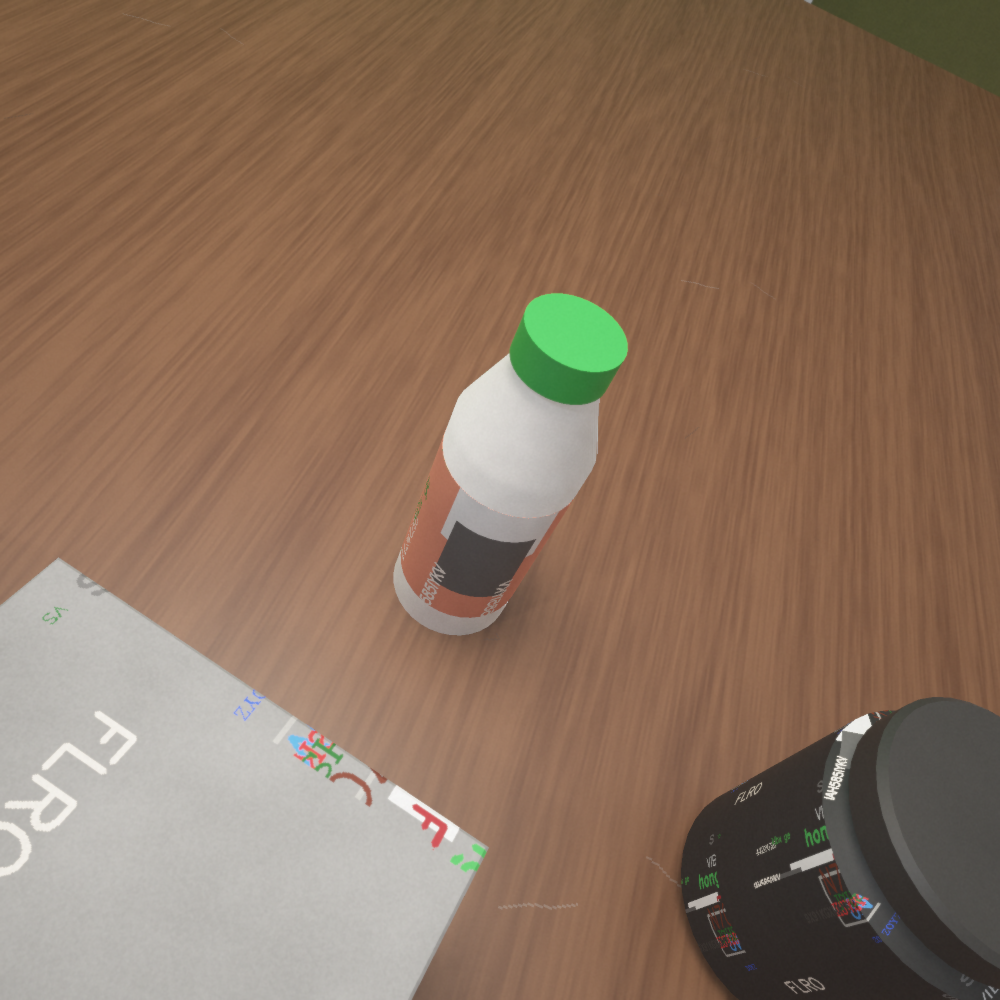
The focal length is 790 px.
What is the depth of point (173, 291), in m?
0.364
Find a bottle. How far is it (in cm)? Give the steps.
Location: (509, 466)
Endpoints: (442, 439), (577, 491)
Size in the image = √((577 - 442)² + (491 - 439)²) = 145 px
True size ≈ 4.4 cm
Distance from the camera = focal length · true size / size in the image = 790 · 4.4 / 145 = 24.0 cm
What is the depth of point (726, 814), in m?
0.258
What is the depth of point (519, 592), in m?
0.324
